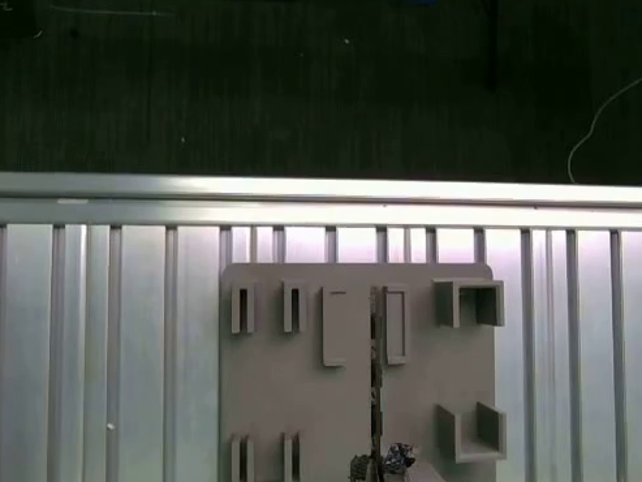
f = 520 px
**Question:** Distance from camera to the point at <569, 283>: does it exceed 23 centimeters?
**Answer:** Yes

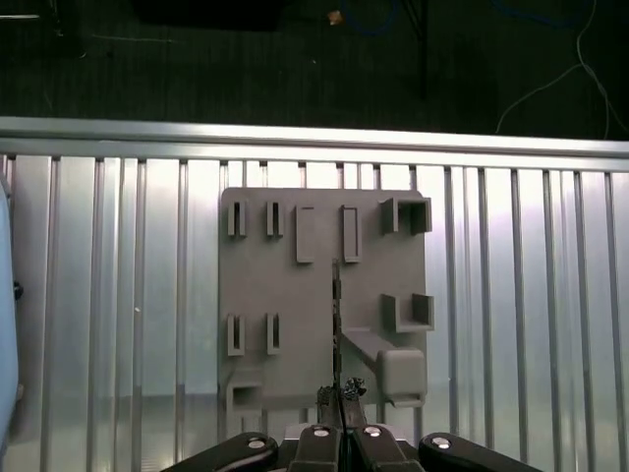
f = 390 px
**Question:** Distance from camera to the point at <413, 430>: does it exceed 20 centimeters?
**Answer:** Yes

